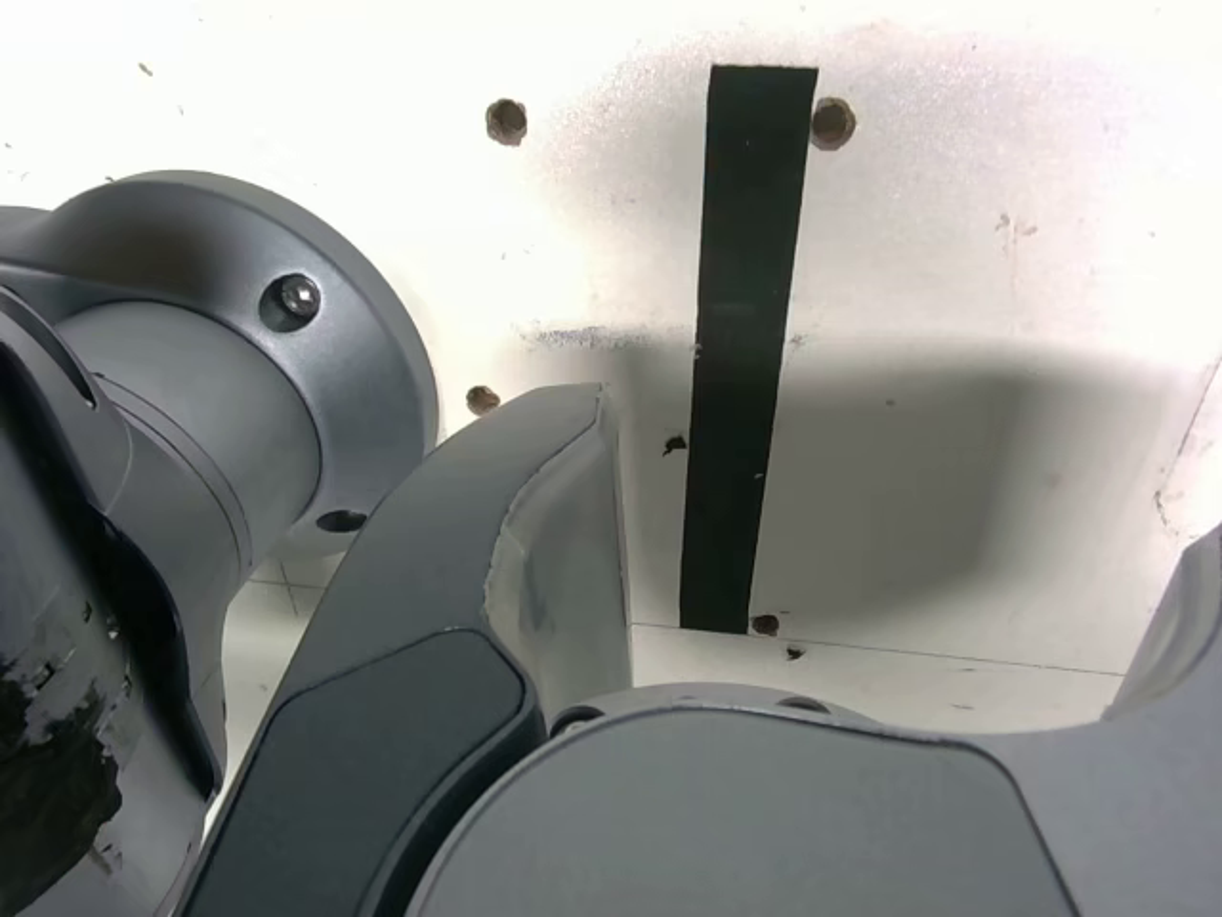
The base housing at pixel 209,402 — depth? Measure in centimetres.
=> 14.7
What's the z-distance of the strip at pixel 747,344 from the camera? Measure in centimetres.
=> 17.1
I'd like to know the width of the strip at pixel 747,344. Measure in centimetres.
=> 2.0
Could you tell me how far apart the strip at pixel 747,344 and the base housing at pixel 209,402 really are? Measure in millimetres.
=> 115
